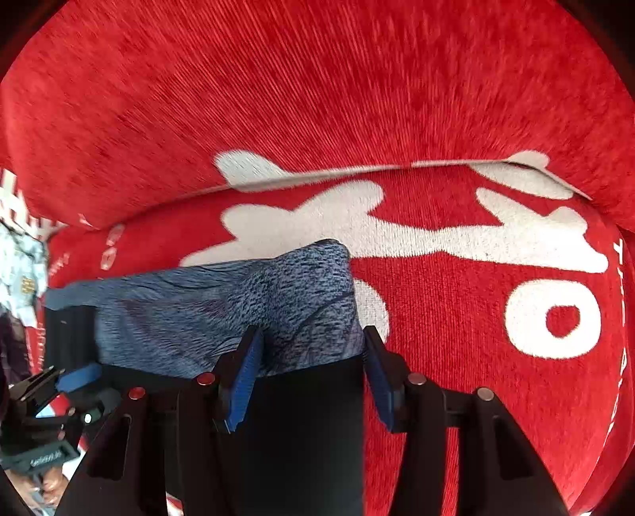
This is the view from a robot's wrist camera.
[request] What's the distance to the surface at [433, 311] from the camera position?
[reply] Its depth is about 0.127 metres.
[request] Not the pixel distance, the real one: how far is the spot at [318, 79] from the surface at [503, 176]?
[reply] ~0.156 metres
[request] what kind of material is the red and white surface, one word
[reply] Fabric
[request] What's the depth of the surface at [503, 176] in this frame?
[reply] Depth: 0.137 metres.
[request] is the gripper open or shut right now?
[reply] It's open, with a gap between the two fingers.
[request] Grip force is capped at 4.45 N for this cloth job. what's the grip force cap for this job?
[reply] 4.45 N
[request] From this vantage point, how far off is the spot at [318, 79]?
[reply] 0.082 metres, roughly.
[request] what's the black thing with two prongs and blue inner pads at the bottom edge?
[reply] It's the gripper, with its two fingers in view.
